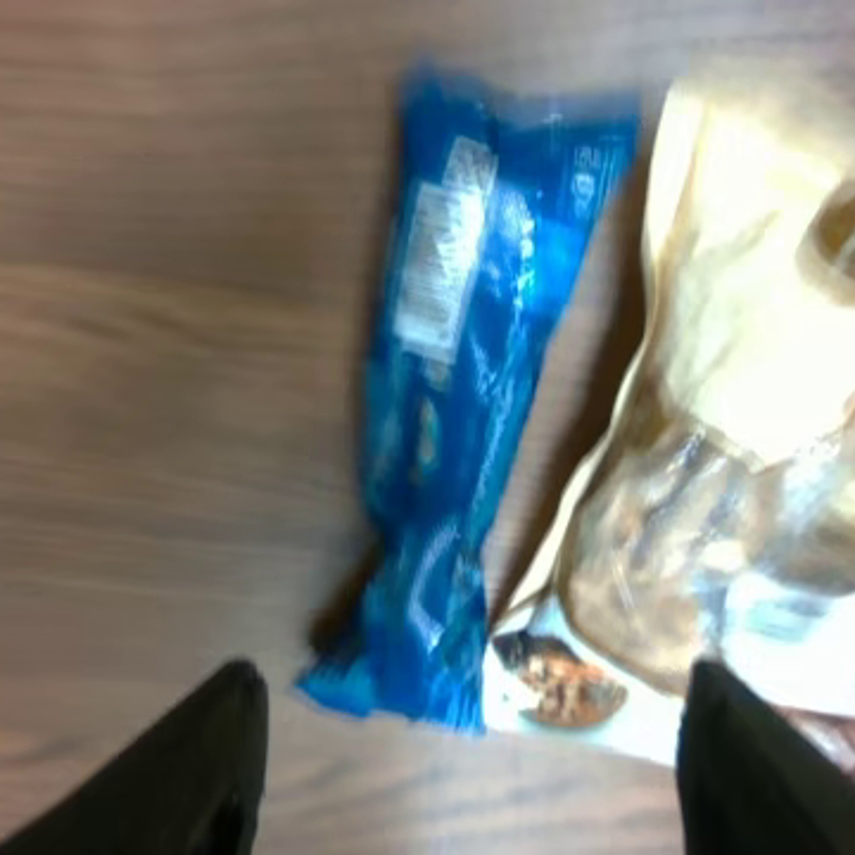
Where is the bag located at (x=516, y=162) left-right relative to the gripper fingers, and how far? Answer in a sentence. I need to move sideways to line up with the bag located at (x=516, y=162), and the move is 0.5 in to the right.
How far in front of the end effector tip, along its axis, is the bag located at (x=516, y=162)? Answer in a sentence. Looking down the gripper's axis, the fingertips are behind the bag located at (x=516, y=162) by 4.4 in.
